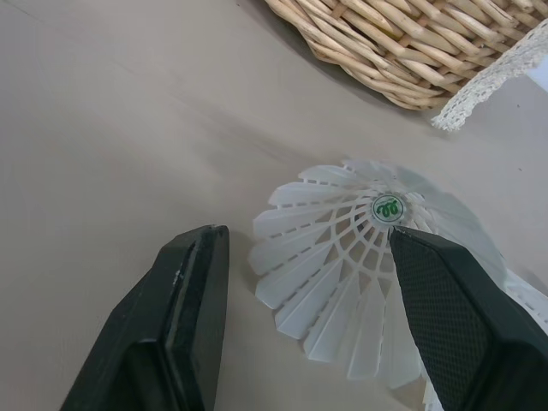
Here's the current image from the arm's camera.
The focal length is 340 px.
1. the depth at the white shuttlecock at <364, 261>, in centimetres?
11.5 cm
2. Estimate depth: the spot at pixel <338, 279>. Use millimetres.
110 mm
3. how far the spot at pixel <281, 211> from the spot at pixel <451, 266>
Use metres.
0.059 m
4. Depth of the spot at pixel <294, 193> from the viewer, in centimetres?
12.1 cm
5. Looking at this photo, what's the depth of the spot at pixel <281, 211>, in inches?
4.6 in
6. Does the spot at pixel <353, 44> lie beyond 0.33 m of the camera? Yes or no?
No
